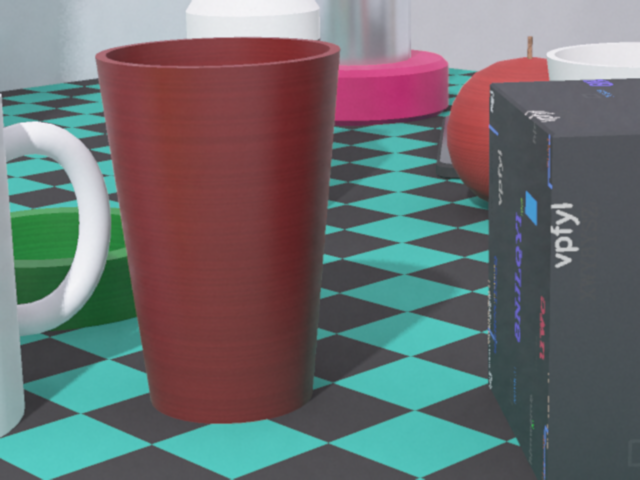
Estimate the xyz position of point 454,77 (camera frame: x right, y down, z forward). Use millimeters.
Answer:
(102, -123, 1138)

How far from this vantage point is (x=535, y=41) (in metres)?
3.97

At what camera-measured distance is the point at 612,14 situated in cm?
404.9

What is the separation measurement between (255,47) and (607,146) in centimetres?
14.8

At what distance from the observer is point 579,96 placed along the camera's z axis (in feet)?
1.39

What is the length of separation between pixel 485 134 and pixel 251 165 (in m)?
0.27

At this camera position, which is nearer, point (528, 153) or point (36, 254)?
point (528, 153)

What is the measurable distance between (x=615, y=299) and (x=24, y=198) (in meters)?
0.44

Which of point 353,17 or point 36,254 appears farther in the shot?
point 353,17

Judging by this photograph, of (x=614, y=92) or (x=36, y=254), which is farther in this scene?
(x=36, y=254)

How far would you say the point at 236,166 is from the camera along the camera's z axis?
0.42m

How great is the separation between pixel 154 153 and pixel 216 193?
0.02m

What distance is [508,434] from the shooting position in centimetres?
43.8

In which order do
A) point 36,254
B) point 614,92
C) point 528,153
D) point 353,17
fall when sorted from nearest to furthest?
point 528,153
point 614,92
point 36,254
point 353,17

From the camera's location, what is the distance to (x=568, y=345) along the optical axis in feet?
1.25

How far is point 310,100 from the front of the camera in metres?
0.43

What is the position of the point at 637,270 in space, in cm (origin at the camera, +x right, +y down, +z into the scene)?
(8.0, 0.8, 37.8)

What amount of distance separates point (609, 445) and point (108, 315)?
0.22 m

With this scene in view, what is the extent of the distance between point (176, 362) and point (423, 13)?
343.1 centimetres

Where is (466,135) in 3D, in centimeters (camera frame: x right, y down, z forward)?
(6.7, -4.8, 68.5)

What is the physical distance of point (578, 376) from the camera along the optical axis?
38.4cm

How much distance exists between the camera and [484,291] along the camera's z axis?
58.1 centimetres

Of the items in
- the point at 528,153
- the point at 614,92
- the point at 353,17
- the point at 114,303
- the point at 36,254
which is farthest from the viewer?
the point at 353,17
